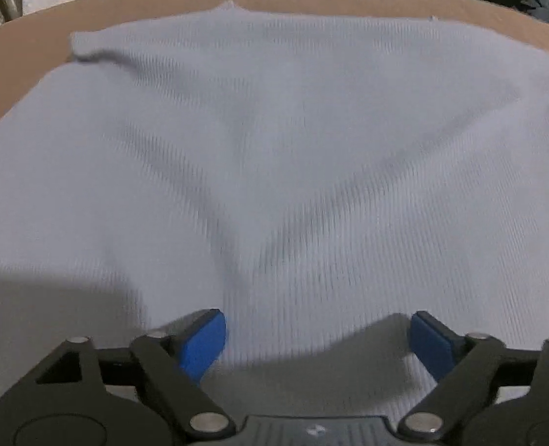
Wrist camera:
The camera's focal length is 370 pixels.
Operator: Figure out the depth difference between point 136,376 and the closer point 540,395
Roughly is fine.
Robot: 3 centimeters.
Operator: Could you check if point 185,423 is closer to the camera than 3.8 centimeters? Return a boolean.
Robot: False
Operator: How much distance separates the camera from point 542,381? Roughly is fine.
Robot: 6 centimeters.
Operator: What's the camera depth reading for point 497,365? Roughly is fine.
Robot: 8 centimeters.
